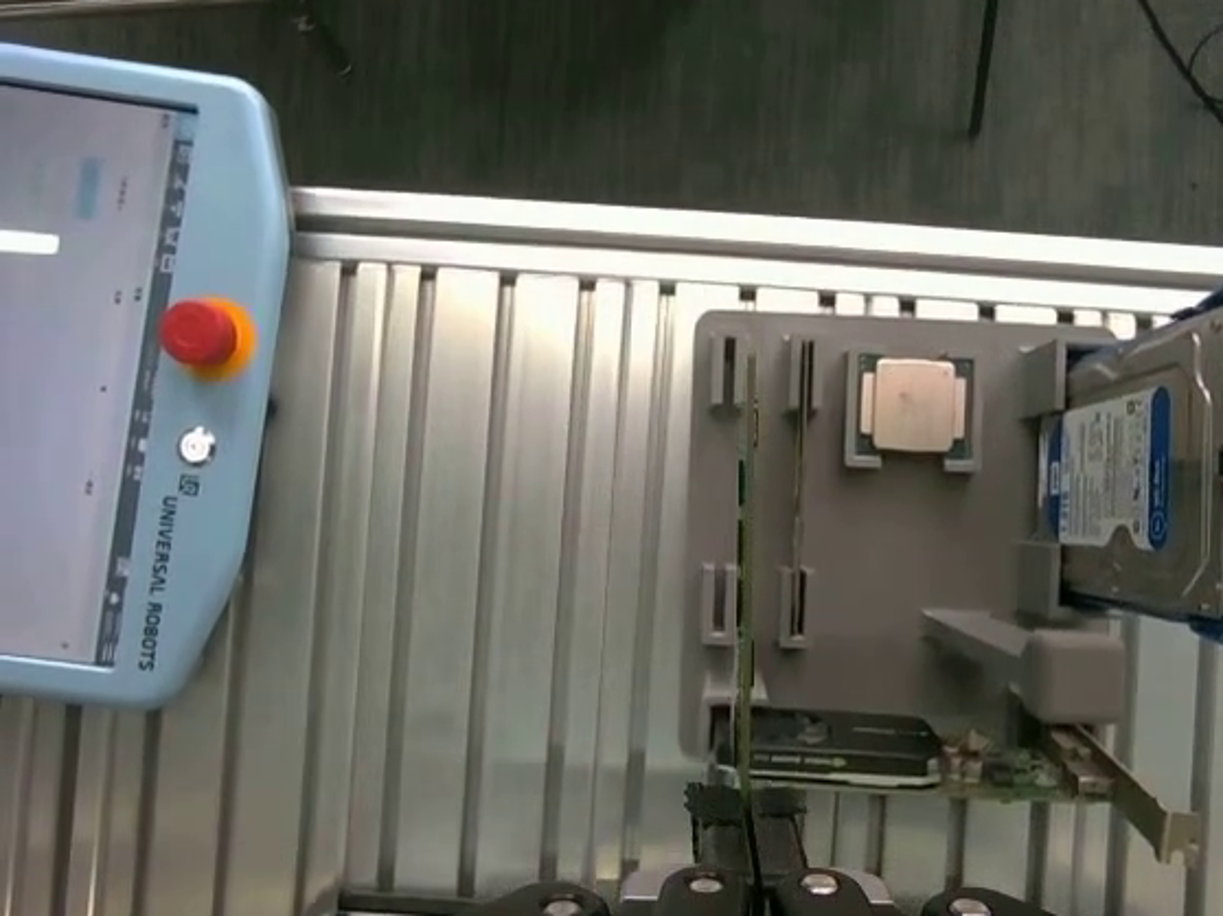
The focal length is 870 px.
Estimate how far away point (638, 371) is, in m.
0.426
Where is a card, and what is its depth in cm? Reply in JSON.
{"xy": [1064, 770], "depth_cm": 35.7}
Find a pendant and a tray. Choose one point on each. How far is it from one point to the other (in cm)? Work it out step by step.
Pendant: pixel (108, 373), depth ≈ 39.4 cm
Tray: pixel (875, 592), depth ≈ 41.7 cm
Difference in the image plane ≈ 37.3 cm
Depth difference = 41.7 − 39.4 = 2.3 cm
Distance = √(difference in the image plane² + depth difference²) = √(37.3² + 2.3²) = 37.4 cm
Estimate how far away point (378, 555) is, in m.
0.422
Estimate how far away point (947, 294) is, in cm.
43.1
